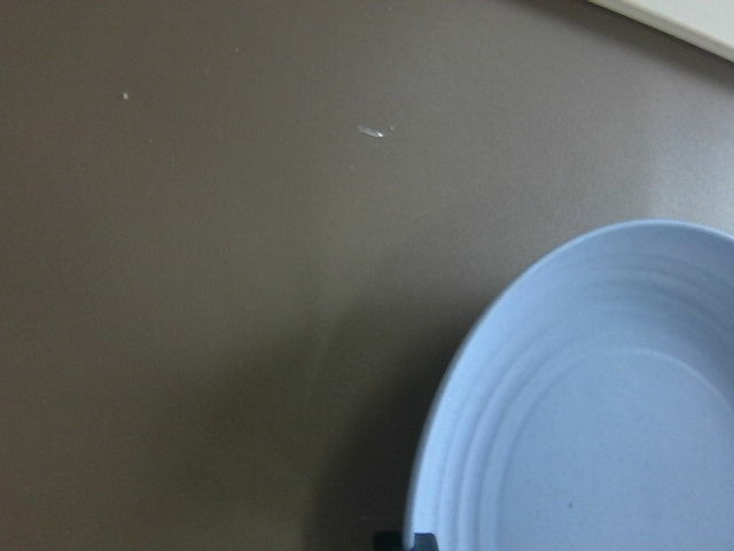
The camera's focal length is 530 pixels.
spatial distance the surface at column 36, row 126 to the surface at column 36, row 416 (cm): 9.0
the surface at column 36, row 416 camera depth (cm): 15.6
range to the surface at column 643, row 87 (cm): 26.3
